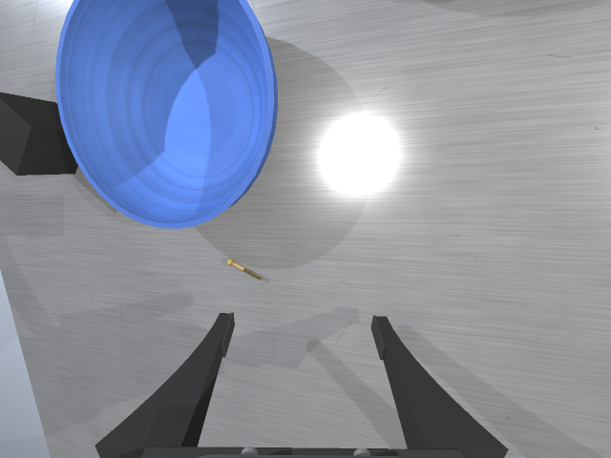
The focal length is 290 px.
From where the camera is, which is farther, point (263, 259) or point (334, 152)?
point (263, 259)

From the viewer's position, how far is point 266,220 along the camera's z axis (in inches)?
7.18

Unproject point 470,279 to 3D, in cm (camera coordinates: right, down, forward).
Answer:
(8.9, 2.7, 15.6)

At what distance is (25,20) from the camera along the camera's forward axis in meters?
0.202

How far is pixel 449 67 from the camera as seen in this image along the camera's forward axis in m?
0.138

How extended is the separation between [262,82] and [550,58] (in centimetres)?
13.3

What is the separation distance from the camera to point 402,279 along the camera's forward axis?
16.6 centimetres

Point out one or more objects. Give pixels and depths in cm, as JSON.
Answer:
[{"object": "bowl", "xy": [167, 104], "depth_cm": 18.0}, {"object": "block", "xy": [33, 137], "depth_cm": 17.8}, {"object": "bolt", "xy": [242, 268], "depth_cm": 19.0}]

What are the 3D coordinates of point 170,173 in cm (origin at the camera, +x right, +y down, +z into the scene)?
(-8.7, -3.6, 18.5)

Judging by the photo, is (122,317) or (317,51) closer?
(317,51)

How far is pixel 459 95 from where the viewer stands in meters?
0.140

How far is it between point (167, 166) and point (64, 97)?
0.061 meters

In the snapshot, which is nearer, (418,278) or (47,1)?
(418,278)

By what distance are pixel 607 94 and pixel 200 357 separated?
212 mm

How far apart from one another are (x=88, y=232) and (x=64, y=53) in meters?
0.129

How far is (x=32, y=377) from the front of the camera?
0.292m

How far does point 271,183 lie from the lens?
0.578ft

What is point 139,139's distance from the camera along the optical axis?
0.185 m
